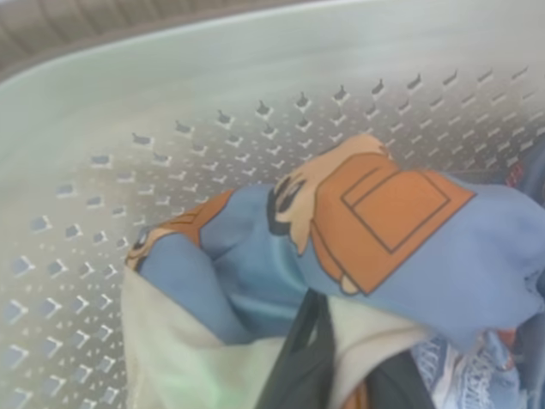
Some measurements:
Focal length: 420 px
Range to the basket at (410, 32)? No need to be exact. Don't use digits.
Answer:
One hundred five millimetres
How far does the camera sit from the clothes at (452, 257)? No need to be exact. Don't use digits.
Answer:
Seventy-nine millimetres
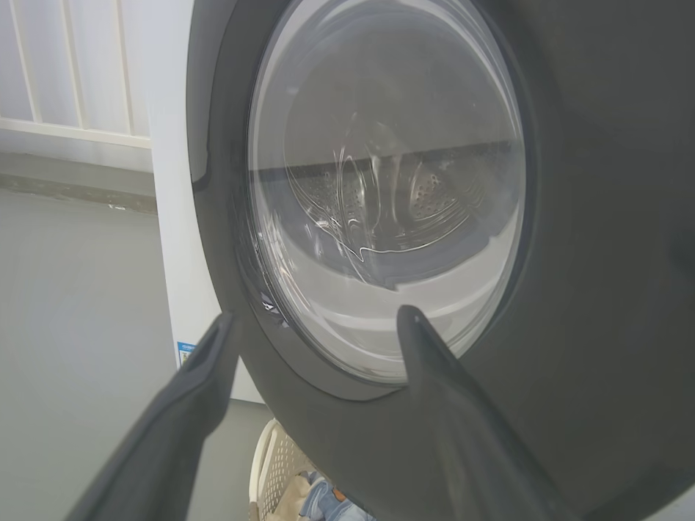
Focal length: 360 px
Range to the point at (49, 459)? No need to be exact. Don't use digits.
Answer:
Four hundred ninety-two millimetres
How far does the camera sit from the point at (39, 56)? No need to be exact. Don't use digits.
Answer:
One thousand one hundred eighty-seven millimetres
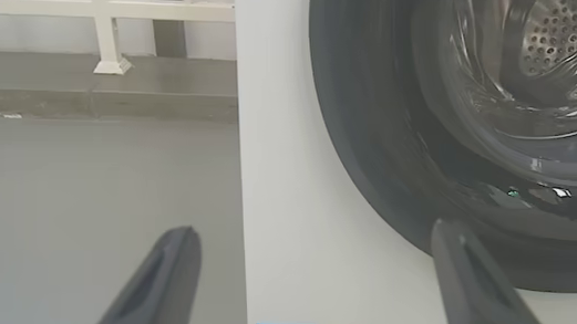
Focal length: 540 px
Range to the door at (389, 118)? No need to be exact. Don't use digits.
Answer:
Four hundred twenty-one millimetres
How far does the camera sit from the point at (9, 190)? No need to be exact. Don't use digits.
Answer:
One thousand twenty-four millimetres
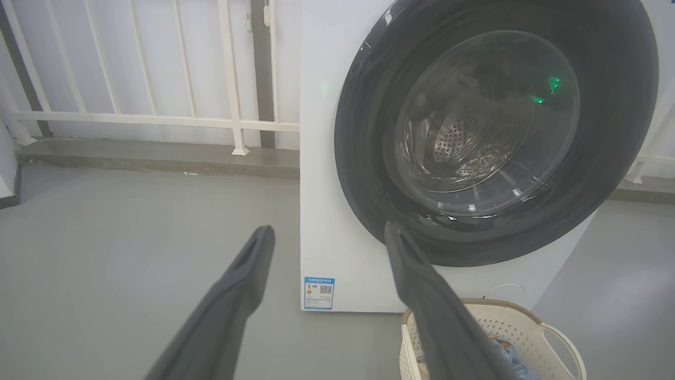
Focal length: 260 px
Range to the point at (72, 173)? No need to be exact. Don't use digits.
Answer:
One thousand one hundred seventy-four millimetres
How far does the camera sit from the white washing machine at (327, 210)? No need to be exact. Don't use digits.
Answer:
Four hundred seventy-six millimetres
